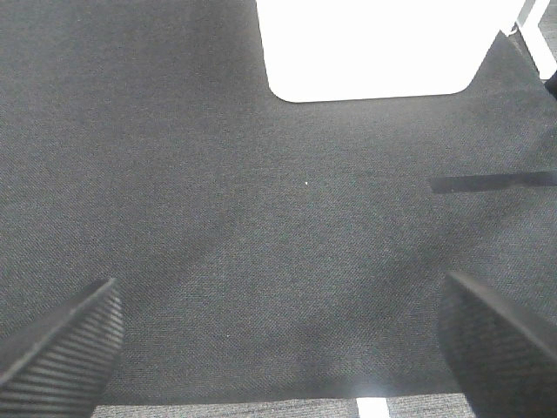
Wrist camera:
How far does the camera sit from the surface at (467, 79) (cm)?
45.5 cm
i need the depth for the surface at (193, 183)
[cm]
40.6 cm
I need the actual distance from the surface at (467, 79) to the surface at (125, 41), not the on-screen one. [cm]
38.3 cm
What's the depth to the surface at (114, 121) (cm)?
44.6 cm
